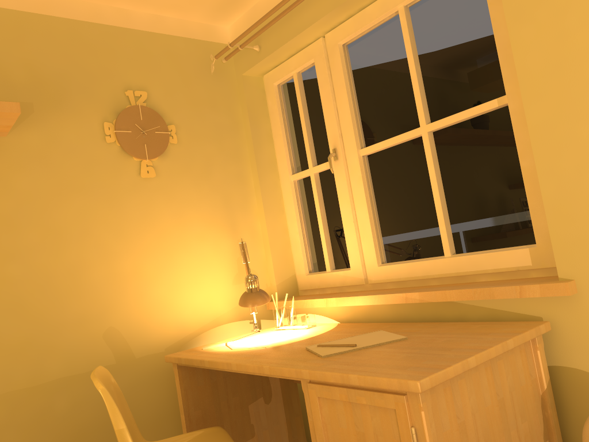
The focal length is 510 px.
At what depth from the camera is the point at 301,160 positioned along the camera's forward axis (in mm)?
2743

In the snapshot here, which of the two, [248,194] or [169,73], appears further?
[248,194]

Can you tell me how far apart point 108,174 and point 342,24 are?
50.8 inches

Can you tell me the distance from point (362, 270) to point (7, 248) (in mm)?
1525

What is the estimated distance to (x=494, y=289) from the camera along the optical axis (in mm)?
1724

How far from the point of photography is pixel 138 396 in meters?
2.26

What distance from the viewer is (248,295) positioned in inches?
85.0

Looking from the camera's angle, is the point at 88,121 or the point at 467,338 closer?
the point at 467,338

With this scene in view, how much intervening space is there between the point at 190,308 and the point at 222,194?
0.62 m

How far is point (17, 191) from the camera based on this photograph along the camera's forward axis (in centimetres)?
209

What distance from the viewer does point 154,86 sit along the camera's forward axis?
255cm

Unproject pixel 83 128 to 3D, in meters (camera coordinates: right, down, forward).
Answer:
(-0.95, -0.42, 2.30)

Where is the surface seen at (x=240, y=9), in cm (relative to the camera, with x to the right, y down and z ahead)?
(-29, -113, 272)

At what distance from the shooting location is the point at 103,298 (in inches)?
88.0

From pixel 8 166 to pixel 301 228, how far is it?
1.42 meters

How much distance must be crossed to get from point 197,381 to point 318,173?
1174 millimetres

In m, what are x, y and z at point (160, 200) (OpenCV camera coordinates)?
(-0.65, -0.10, 2.47)

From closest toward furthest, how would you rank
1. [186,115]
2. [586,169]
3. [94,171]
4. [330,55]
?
1. [586,169]
2. [94,171]
3. [330,55]
4. [186,115]

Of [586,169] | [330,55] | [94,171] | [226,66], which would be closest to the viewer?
[586,169]

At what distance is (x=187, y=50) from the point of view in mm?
2707

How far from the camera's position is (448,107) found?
203 centimetres

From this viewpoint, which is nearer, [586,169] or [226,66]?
[586,169]

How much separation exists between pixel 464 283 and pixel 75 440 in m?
1.69
